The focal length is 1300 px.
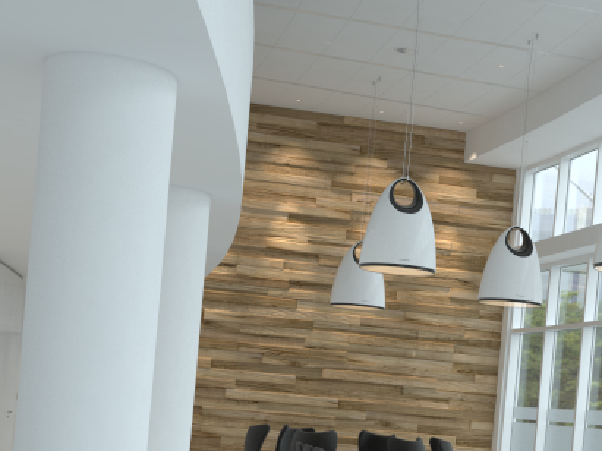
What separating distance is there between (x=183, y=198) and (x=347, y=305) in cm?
998

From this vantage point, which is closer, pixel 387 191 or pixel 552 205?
pixel 387 191

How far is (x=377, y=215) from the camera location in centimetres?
1466

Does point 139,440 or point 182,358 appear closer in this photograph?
point 139,440

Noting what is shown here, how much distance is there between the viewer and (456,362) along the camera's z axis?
2356 cm

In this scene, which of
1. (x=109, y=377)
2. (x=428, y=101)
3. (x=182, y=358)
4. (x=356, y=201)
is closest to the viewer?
(x=109, y=377)

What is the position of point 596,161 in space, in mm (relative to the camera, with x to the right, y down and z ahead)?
(4711, -1038, 20792)

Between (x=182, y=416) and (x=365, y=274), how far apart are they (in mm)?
10172

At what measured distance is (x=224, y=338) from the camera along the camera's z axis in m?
23.2

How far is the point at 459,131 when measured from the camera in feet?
78.9

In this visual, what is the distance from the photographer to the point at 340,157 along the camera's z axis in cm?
2380

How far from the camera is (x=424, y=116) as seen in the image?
76.2 feet

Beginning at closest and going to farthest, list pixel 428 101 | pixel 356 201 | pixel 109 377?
1. pixel 109 377
2. pixel 428 101
3. pixel 356 201

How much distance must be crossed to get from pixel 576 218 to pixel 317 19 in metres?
6.06

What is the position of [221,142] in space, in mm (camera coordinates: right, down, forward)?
(-492, -511, 8573)

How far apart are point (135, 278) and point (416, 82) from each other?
1484 centimetres

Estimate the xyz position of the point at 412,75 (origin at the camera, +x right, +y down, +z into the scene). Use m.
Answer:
(1.74, -2.29, 20.63)

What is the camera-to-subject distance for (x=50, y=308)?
21.5ft

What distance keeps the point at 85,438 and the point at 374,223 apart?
27.9 feet

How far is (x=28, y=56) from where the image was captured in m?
6.92

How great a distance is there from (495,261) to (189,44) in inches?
450

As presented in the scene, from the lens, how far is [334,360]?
23291 mm
